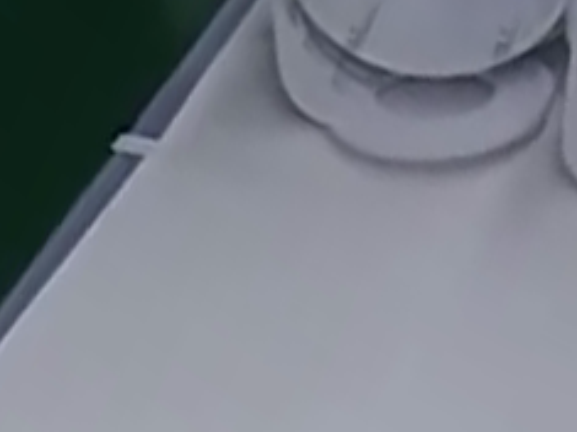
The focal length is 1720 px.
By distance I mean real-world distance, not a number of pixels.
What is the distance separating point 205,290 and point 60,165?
45.5 centimetres

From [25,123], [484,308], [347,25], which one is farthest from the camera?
[25,123]

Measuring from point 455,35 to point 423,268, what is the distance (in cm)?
9.7

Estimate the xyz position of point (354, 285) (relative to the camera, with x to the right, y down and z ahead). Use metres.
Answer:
(0.023, 0.024, 0.587)

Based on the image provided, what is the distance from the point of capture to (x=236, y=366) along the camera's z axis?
0.577 meters

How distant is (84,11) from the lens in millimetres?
1012

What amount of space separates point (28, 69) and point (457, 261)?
0.504 m

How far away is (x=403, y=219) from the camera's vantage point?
0.606m

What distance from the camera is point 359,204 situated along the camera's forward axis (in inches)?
24.15

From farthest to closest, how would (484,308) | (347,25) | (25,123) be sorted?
(25,123) → (347,25) → (484,308)

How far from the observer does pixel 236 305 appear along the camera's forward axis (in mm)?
591

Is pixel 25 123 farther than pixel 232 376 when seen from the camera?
Yes

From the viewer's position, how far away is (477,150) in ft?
2.058

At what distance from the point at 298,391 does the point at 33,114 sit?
1.656ft

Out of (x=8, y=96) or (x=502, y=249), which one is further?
(x=8, y=96)

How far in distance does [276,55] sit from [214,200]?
0.060 m

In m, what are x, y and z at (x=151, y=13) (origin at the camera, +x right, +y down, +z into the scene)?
(-0.080, -0.118, 1.001)

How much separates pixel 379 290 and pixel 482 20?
11.2cm

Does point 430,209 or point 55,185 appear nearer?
point 430,209

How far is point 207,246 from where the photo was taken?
60.9 centimetres

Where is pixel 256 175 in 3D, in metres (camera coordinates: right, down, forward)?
(-0.012, -0.015, 0.627)

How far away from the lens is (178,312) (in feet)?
1.945

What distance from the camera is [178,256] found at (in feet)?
1.996
